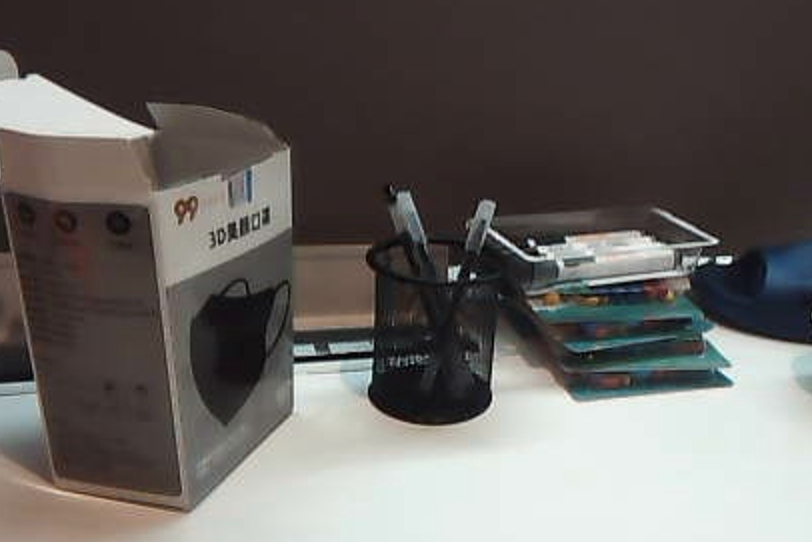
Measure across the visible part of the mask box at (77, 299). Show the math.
Physical span ~ 22.5 cm
Edges: (75, 97), (79, 491)
Span in the image = sqrt((79 - 75)**2 + (491 - 97)**2) = 394 px
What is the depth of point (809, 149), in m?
0.854
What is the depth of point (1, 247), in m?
0.680
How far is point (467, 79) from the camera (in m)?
0.724
